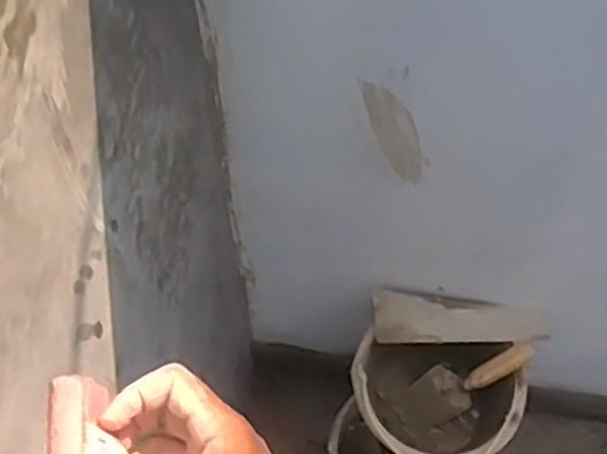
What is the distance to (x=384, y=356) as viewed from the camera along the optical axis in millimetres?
1319

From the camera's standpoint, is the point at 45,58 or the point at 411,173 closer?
the point at 45,58

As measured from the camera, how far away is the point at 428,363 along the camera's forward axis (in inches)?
50.72

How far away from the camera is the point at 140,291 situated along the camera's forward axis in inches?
27.90

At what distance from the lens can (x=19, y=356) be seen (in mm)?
461

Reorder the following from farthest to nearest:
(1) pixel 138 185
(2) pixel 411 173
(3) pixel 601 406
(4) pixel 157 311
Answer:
(3) pixel 601 406 > (2) pixel 411 173 > (4) pixel 157 311 > (1) pixel 138 185

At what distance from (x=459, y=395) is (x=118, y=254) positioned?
846 mm

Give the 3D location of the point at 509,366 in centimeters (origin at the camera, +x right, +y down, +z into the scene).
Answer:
(33.8, 22.9, 122.8)

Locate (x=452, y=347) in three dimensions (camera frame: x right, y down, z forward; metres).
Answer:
(0.250, 0.203, 1.260)

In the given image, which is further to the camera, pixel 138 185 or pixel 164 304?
pixel 164 304

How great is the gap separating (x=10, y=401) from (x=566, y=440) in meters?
1.528

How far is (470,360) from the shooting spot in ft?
4.188

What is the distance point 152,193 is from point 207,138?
0.208 metres

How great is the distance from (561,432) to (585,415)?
0.246ft

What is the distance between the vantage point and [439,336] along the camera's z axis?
1.235m

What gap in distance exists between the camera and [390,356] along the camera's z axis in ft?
4.346

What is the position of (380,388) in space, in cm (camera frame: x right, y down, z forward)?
(13.6, 28.7, 134.1)

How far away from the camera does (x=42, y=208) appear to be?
462 millimetres

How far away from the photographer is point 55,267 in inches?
19.63

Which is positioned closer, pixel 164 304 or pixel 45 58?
pixel 45 58

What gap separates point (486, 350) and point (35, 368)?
3.008 feet

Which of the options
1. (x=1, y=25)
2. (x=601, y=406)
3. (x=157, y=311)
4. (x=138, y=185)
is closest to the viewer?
(x=1, y=25)

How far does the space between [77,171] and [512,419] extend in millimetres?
908
